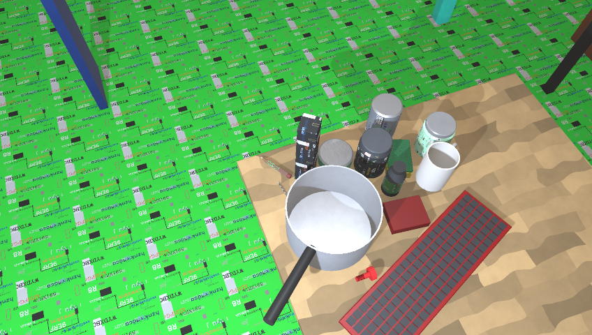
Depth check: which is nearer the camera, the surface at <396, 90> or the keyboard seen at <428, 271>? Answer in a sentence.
The keyboard seen at <428, 271> is nearer the lens.
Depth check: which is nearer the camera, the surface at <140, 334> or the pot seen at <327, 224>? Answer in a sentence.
The pot seen at <327, 224> is nearer the lens.
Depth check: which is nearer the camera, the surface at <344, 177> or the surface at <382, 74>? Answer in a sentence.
The surface at <344, 177> is nearer the lens.
